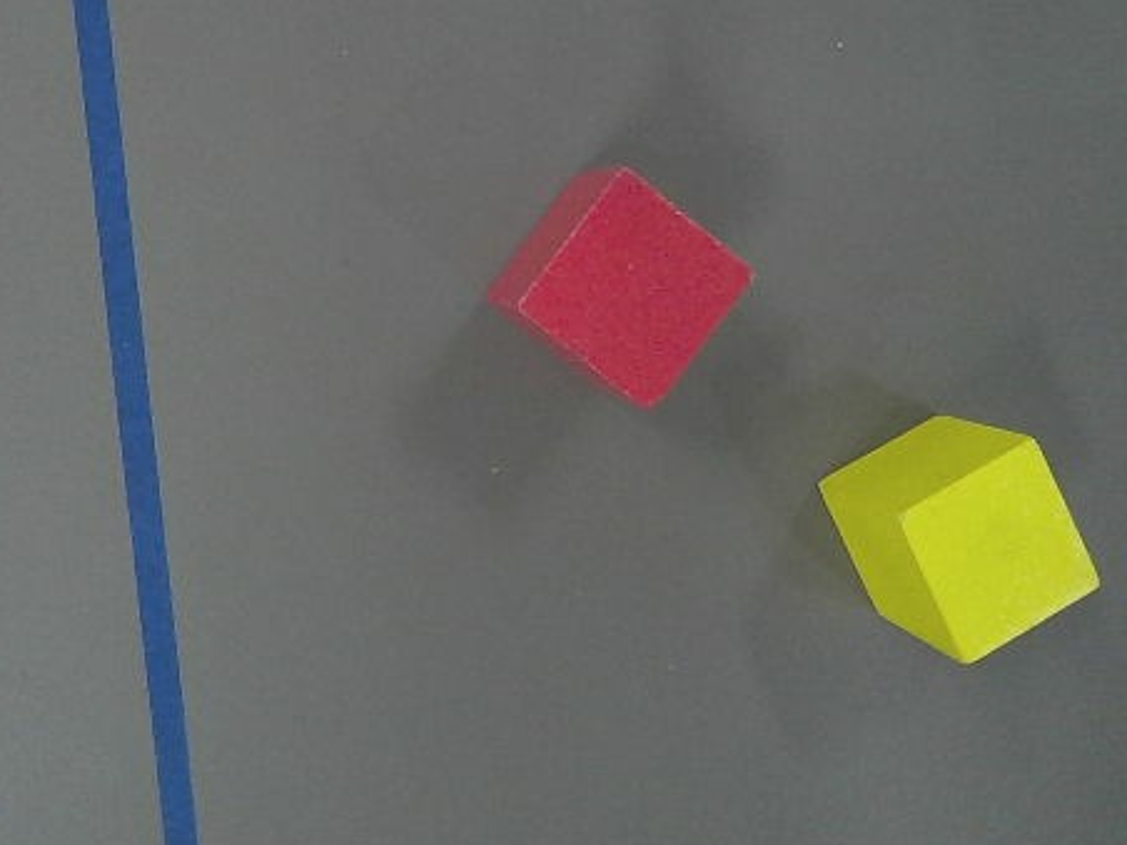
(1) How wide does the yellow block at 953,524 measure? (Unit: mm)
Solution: About 68 millimetres.
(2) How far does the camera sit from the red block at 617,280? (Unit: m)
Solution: Estimated at 0.322 metres.
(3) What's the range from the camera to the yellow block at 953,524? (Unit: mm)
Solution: Roughly 337 millimetres from the viewpoint.
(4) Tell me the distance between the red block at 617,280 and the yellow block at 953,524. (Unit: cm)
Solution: Looks like 12.5 centimetres.
